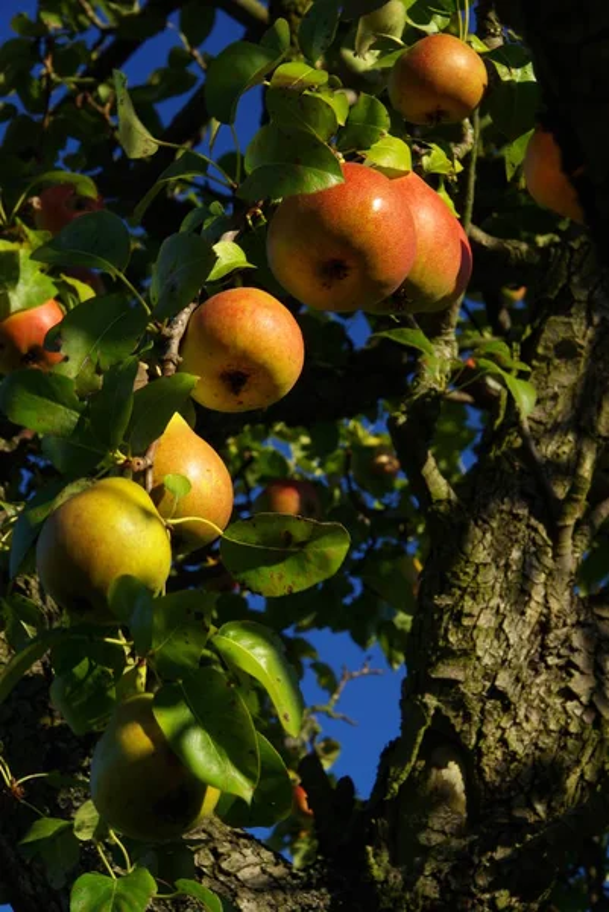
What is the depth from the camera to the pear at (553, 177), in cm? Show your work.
Edges: (539, 127), (576, 222)
Real size across the view ≈ 5.4 cm
Apparent size = √((576 - 539)² + (222 - 127)²) = 102 px
Focal length ≈ 2250 px
Distance from the camera = focal length · real size / apparent size = 2250 · 5.4 / 102 = 119.1 cm
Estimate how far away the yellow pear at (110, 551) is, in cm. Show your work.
Edges: (103, 478), (103, 617)
Real size across the view ≈ 6.5 cm
Apparent size = 617 - 478 = 139 px
Distance from the camera = focal length · real size / apparent size = 2250 · 6.5 / 139 = 105.2 cm
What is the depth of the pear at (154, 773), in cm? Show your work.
Edges: (113, 712), (194, 826)
Real size across the view ≈ 6.7 cm
Apparent size = √((194 - 113)² + (826 - 712)²) = 140 px
Distance from the camera = focal length · real size / apparent size = 2250 · 6.7 / 140 = 107.7 cm
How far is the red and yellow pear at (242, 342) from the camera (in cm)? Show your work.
Edges: (240, 287), (240, 413)
Real size across the view ≈ 6.6 cm
Apparent size = 413 - 287 = 126 px
Distance from the camera = focal length · real size / apparent size = 2250 · 6.6 / 126 = 117.9 cm
